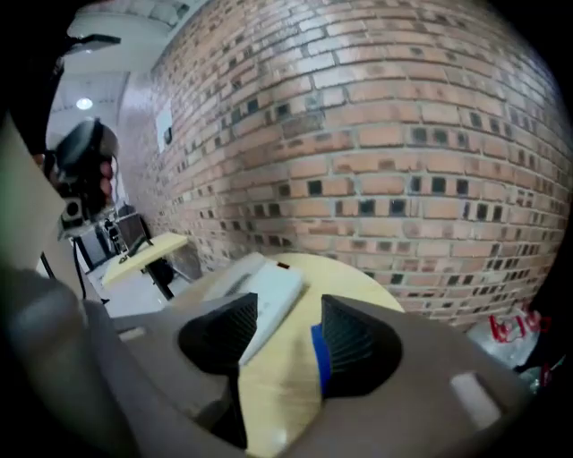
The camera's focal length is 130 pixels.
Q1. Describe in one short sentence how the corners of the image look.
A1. The corners are dark and black, as with a wide fisheye lens.

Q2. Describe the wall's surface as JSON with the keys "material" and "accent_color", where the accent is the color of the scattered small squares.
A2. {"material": "brick", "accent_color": "black"}

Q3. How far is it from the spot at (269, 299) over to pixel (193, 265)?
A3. 116.1 centimeters

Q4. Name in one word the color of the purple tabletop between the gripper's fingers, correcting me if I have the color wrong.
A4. Yellow

